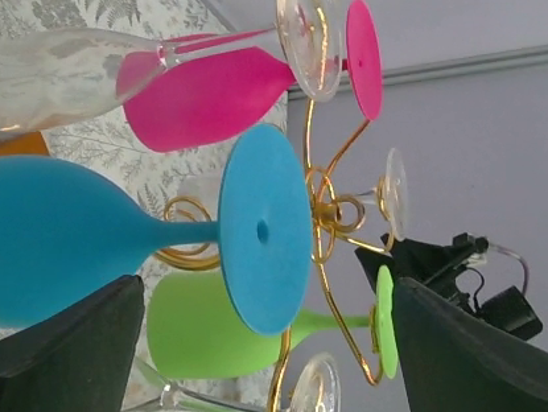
**depth of point (x=526, y=386)
Answer in cm.**
about 6.7 centimetres

**Which is nearest the camera out of point (x=295, y=123) and point (x=396, y=407)?**
point (x=396, y=407)

**Compare point (x=431, y=132) with point (x=400, y=206): which one is closer to the camera?**
point (x=400, y=206)

**camera to point (x=547, y=340) distance pls
Answer in cm.**
about 91.9 centimetres

